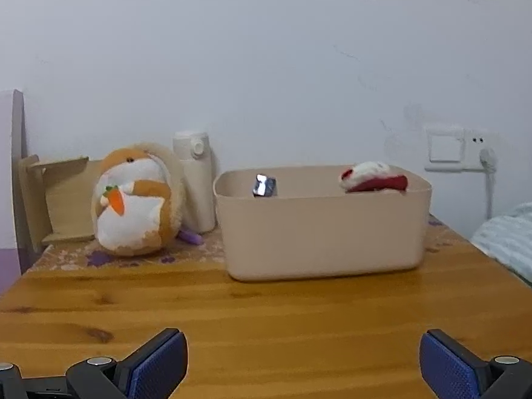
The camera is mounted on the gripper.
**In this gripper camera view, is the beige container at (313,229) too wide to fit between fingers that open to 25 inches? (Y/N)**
N

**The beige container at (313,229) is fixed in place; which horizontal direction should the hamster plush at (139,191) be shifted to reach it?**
right

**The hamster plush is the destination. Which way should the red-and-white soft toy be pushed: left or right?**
left

